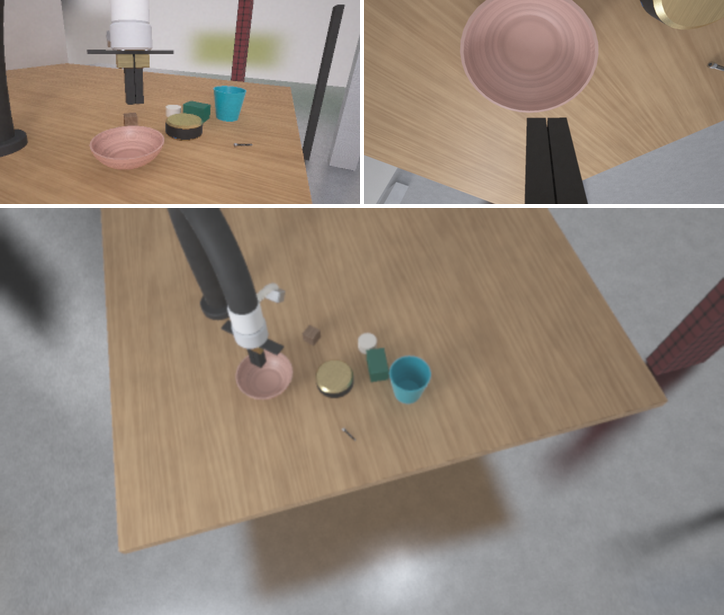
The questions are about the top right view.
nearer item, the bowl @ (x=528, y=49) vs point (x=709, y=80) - the bowl @ (x=528, y=49)
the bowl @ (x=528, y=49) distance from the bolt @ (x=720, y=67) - 22.6 cm
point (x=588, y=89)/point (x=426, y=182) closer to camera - point (x=588, y=89)
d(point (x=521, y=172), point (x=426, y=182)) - 169.6 cm
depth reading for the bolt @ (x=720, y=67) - 23.0 cm
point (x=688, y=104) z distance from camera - 27.5 cm
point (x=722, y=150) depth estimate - 149.6 cm
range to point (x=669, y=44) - 21.3 cm
